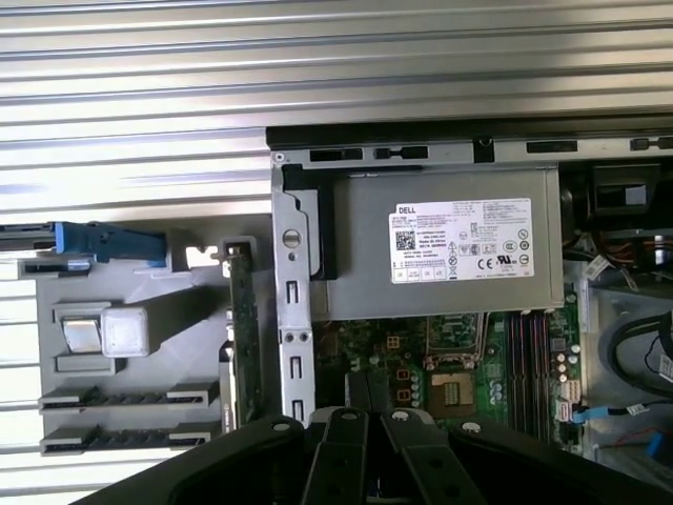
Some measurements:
Estimate how far from the lens point (343, 37) is. (in centimetres) Tell me briefly. Answer: It's roughly 37.7 centimeters from the lens.
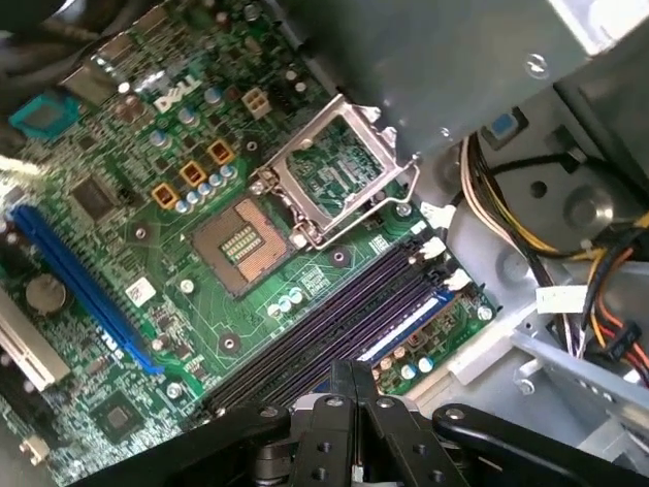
Estimate how far from the lens point (314, 153) is. (in centimetres) Tell me briefly. Answer: It's roughly 21.8 centimeters from the lens.
